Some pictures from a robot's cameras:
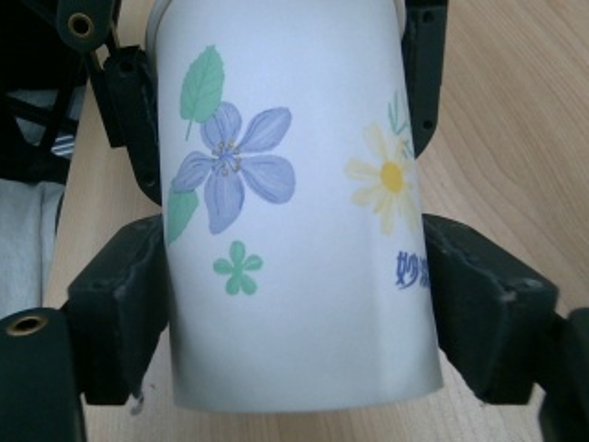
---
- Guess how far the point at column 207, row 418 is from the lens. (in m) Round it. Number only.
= 0.17
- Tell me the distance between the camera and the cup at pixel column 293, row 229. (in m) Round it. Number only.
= 0.07
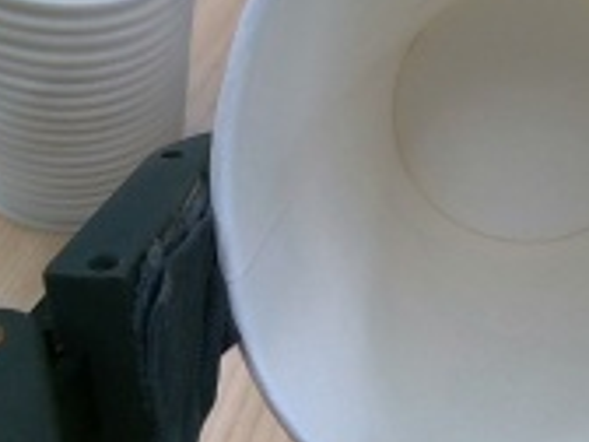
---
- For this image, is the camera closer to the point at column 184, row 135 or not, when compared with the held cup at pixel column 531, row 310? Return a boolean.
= false
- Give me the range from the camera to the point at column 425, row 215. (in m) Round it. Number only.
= 0.14
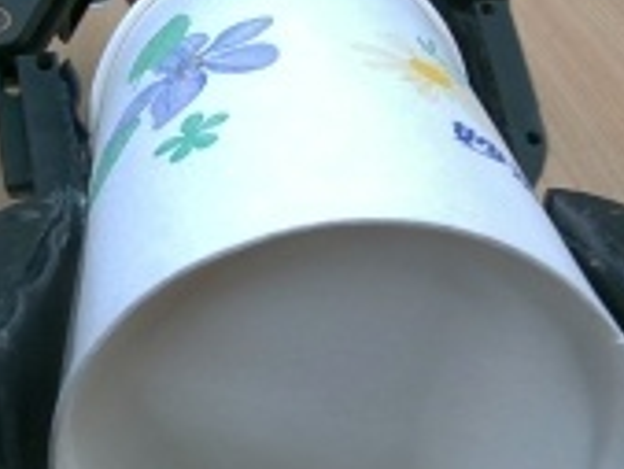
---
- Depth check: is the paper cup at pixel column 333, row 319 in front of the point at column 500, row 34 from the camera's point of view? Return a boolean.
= true
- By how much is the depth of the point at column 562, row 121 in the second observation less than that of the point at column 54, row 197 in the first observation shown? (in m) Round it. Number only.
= 0.17
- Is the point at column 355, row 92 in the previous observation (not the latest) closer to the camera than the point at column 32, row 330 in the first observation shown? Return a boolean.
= false
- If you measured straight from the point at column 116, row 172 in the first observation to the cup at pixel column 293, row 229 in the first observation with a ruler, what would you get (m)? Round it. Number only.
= 0.22
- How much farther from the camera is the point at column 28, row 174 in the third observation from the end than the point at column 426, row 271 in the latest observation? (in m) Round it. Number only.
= 0.25
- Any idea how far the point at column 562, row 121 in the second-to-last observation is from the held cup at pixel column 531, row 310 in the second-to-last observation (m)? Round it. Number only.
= 0.04
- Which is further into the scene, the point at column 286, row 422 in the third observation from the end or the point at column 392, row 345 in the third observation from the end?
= point at column 286, row 422 in the third observation from the end
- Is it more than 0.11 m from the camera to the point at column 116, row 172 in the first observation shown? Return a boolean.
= true
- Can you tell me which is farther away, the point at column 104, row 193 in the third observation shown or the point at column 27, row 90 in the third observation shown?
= point at column 27, row 90 in the third observation shown
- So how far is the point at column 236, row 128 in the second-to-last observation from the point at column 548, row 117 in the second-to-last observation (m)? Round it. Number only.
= 0.07
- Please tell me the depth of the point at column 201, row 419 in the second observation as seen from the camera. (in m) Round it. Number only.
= 0.09
